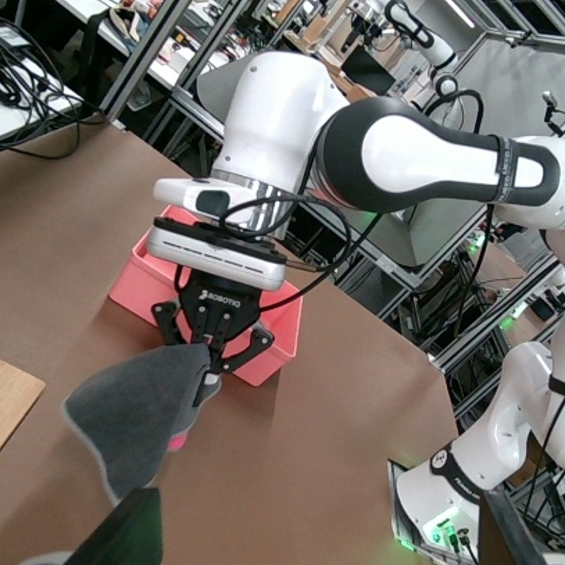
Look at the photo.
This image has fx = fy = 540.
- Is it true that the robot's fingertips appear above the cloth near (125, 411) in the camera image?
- No.
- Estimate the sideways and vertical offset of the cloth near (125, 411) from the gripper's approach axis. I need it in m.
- Shift 0.220 meters left and 0.085 meters down.
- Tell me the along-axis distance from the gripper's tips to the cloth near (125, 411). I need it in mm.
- 362 millimeters from the fingertips.
